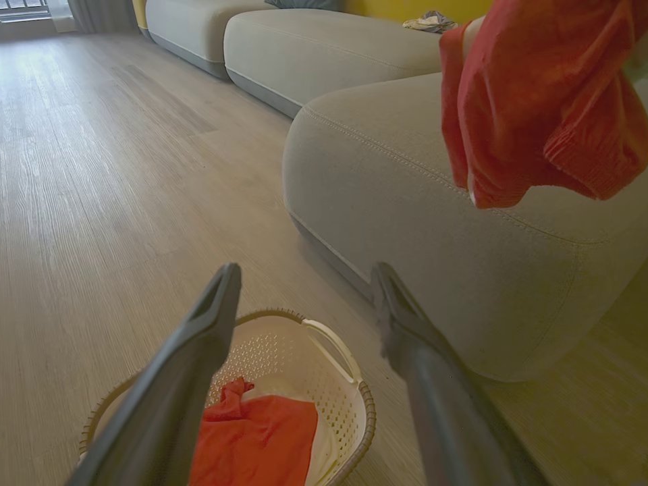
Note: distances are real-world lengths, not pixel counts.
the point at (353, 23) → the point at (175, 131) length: 761 millimeters.
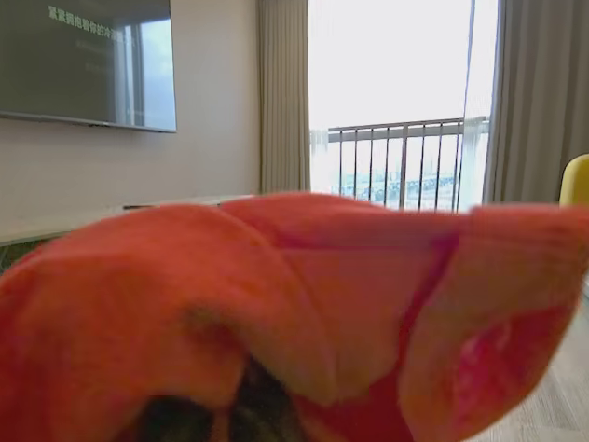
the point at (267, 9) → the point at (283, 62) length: 375 millimeters.
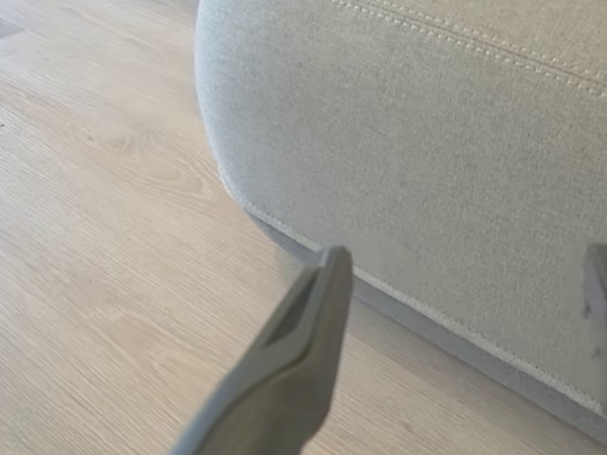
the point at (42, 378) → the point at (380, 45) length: 424 millimeters.
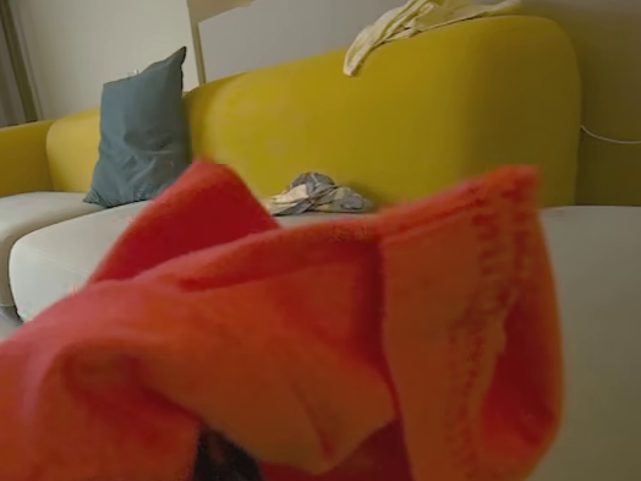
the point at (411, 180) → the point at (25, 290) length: 982 millimeters.
